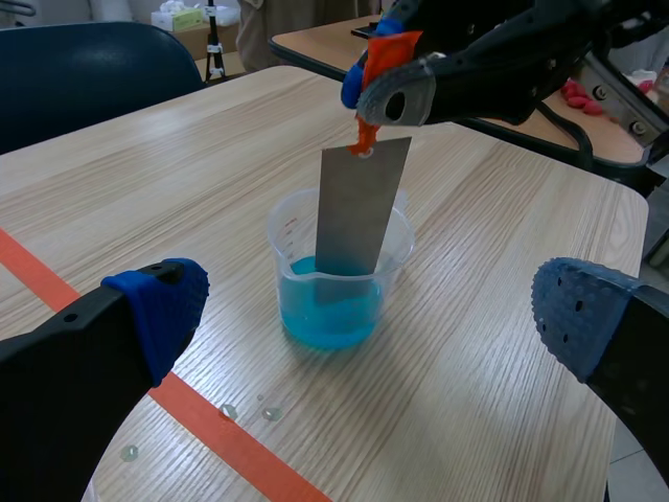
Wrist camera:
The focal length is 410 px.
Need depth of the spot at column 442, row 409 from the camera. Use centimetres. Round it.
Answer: about 27 centimetres
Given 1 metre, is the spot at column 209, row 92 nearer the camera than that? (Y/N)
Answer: Y
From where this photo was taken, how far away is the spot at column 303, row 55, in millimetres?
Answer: about 751 millimetres
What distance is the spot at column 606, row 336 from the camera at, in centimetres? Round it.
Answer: about 8 centimetres
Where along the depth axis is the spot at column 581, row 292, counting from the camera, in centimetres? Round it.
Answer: about 9 centimetres
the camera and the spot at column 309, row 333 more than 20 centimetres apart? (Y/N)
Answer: Y
